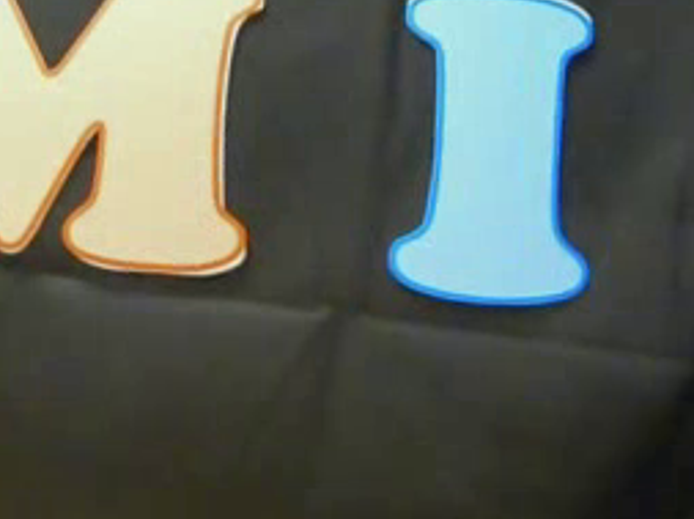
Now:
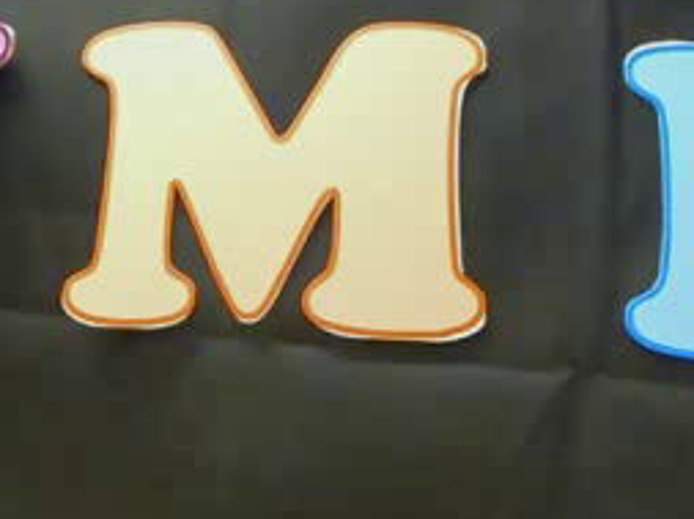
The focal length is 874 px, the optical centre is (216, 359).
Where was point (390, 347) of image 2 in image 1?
[149, 280]
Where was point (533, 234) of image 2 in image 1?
[299, 172]
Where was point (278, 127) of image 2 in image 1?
[50, 61]
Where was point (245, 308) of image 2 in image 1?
[7, 239]
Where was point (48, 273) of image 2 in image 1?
out of view
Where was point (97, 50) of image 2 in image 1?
out of view
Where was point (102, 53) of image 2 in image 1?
out of view
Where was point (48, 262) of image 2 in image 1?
out of view
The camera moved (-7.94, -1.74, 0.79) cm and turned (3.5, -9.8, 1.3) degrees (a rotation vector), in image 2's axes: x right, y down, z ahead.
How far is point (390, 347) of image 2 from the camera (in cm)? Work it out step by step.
Same point in image 1: (149, 280)
Lens distortion: too large to triangulate
Depth by eye ~ 72.0 cm
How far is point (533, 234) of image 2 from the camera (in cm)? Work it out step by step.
Same point in image 1: (299, 172)
Lens distortion: too large to triangulate
Depth by eye ~ 68.2 cm
